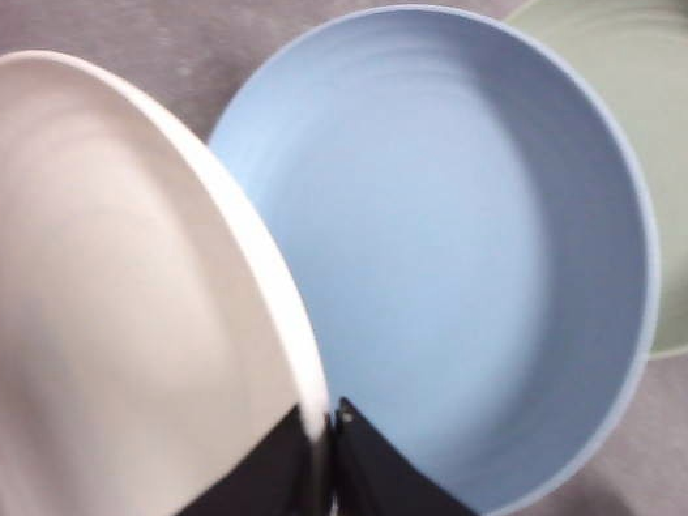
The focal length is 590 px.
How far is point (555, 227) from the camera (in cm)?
21.0
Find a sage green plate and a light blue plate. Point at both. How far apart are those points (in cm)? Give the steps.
Sage green plate: pixel (648, 43), depth: about 30.6 cm
Light blue plate: pixel (445, 187), depth: about 23.7 cm
Gap in the image plane: about 14.6 cm
Depth gap = 30.6 - 23.7 = 6.9 cm
Straight-line distance = sqrt(gap in the image plane^2 + depth gap^2) = sqrt(14.6^2 + 6.9^2) = 16.1 cm
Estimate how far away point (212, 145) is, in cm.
26.7
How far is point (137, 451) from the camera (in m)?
0.18
